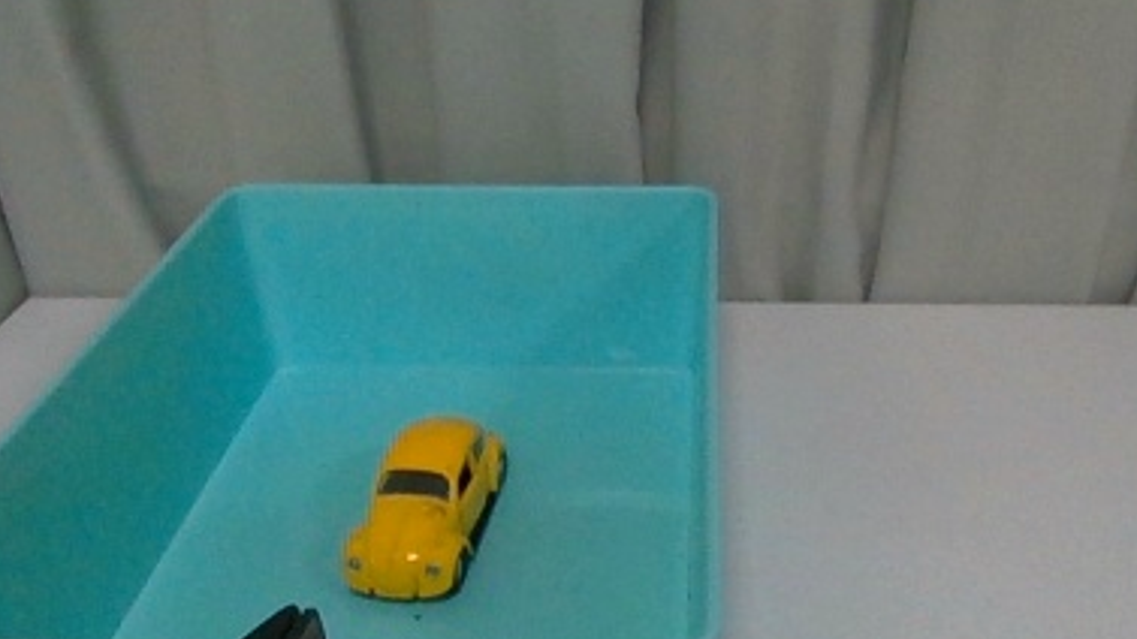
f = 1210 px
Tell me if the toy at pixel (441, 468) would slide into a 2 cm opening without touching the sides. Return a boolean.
False
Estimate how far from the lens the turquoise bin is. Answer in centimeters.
50.7 cm.
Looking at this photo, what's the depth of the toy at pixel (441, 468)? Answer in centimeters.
46.9 cm.
